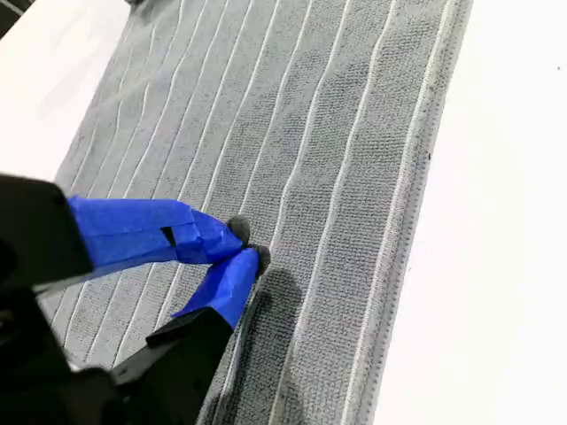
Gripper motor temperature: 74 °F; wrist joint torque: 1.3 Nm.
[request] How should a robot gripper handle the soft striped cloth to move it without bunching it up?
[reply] Pinch it gently near an edge or corner, then lift it slowly.
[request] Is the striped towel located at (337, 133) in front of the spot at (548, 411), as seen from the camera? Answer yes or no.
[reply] no
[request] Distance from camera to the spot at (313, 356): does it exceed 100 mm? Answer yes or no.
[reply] yes
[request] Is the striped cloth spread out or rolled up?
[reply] The striped cloth is spread out, with some slight wrinkles.
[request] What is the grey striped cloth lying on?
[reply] The grey striped cloth is lying on a white surface.
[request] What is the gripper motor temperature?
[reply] 74 °F
